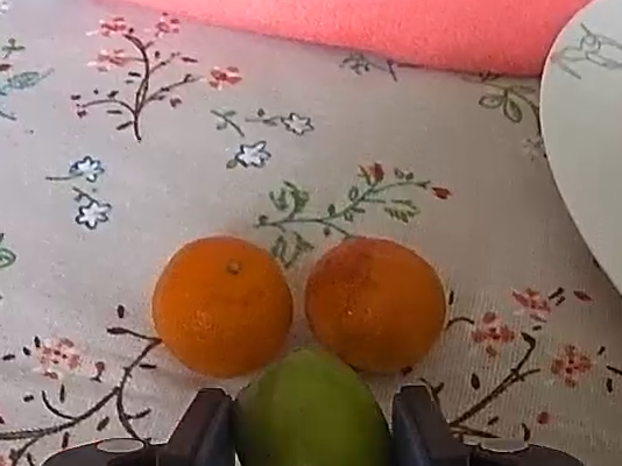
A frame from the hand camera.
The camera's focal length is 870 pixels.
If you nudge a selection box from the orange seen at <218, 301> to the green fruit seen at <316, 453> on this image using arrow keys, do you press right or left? right
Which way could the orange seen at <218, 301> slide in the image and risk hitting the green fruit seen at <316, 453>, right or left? right
